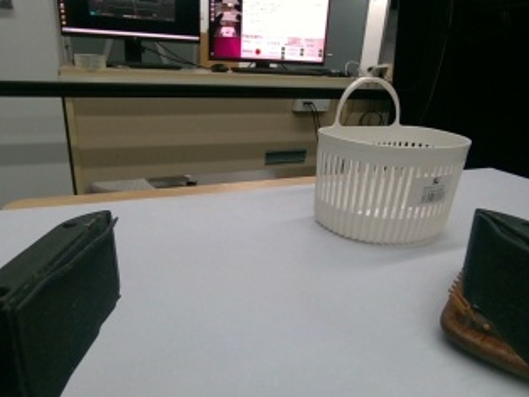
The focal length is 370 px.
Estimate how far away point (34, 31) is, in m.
1.160
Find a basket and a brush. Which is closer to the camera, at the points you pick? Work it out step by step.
Basket: at (391, 182), depth ≈ 33.4 cm
Brush: at (482, 332), depth ≈ 22.1 cm
Depths: 22.1 < 33.4
Answer: brush
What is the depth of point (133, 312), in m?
0.249
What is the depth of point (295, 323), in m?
0.246
